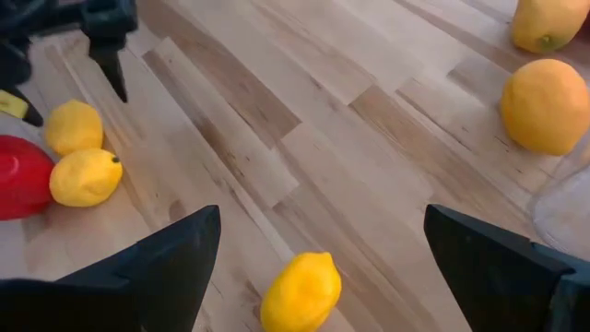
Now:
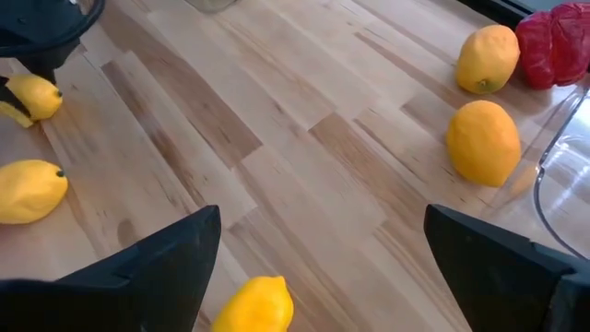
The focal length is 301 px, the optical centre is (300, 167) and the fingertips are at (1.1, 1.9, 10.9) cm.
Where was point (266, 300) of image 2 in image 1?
[313, 276]
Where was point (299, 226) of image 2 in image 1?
[342, 202]
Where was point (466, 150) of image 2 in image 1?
[524, 116]
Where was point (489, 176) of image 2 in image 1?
[551, 143]
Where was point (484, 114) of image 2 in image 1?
[546, 74]
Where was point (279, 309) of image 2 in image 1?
[327, 285]
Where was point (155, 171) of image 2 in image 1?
[199, 154]
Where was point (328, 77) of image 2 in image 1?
[366, 48]
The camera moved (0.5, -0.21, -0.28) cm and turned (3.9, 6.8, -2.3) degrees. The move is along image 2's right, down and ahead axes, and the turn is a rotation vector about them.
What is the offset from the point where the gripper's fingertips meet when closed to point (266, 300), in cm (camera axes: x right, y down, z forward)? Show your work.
In image 1: (313, 276)
Lens distortion: small
With the camera's turn undone = (313, 276) rotated by (-3.9, -6.8, 2.3) degrees = (272, 300)
Shift in x = 272 - 266 = 6 px, too small to triangulate
Depth by eye ≈ 21.0 cm
Right of the camera = (x - centre x) * depth / focal length = (266 - 300) * 21.0 / 301 = -2.4 cm
Down from the camera = (y - centre y) * depth / focal length = (300 - 167) * 21.0 / 301 = 9.3 cm
Offset = (right, down, depth) - fingertips = (-2.4, 9.3, 21.0) - (1.1, 1.9, 10.9) = (-3.5, 7.4, 10.1) cm
Would closing now pinch that exact spot? no
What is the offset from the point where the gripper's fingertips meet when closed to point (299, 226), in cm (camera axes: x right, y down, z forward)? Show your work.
In image 1: (342, 202)
Lens distortion: small
With the camera's turn undone = (342, 202) rotated by (-3.9, -6.8, 2.3) degrees = (304, 224)
Shift in x = 304 - 299 = 5 px, too small to triangulate
Depth by eye ≈ 27.3 cm
Right of the camera = (x - centre x) * depth / focal length = (299 - 300) * 27.3 / 301 = -0.1 cm
Down from the camera = (y - centre y) * depth / focal length = (226 - 167) * 27.3 / 301 = 5.4 cm
Offset = (right, down, depth) - fingertips = (-0.1, 5.4, 27.3) - (1.1, 1.9, 10.9) = (-1.2, 3.5, 16.4) cm
Would closing now pinch that exact spot? no
